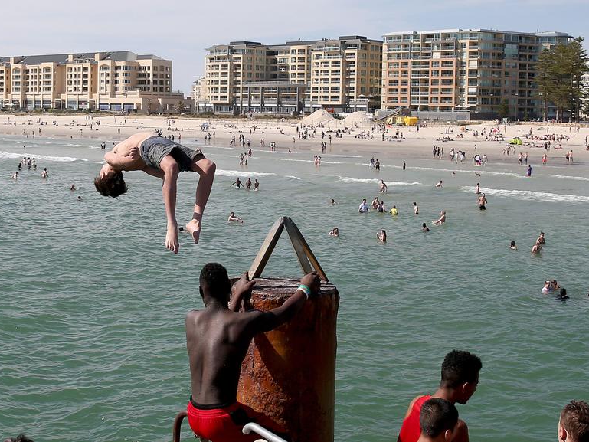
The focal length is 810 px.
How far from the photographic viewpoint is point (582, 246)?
29168 millimetres

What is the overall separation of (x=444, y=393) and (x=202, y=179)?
5.69ft

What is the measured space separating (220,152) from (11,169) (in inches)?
861

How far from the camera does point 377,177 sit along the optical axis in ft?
179

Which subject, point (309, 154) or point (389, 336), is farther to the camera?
point (309, 154)

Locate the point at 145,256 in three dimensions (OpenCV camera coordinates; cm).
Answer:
(-480, 114, 2650)

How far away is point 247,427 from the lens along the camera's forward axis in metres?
3.80

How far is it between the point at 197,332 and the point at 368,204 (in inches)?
1448

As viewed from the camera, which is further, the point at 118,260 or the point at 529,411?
the point at 118,260

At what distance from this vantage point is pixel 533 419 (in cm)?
1290

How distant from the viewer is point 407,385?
14083mm

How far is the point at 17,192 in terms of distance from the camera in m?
45.3

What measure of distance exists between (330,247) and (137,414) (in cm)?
1609

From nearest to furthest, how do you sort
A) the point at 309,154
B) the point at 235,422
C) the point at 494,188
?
the point at 235,422, the point at 494,188, the point at 309,154

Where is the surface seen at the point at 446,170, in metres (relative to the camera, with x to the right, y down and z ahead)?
(10.97, -3.66, 58.57)

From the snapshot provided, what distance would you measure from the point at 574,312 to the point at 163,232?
17.5 metres

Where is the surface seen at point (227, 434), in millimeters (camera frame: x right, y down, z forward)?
(-331, 1052, 4025)

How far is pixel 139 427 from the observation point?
12.5m

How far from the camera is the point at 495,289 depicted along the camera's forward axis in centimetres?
2197

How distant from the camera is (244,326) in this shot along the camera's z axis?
3.96 metres

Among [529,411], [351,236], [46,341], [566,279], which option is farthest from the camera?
[351,236]

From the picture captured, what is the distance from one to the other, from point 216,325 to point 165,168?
934mm
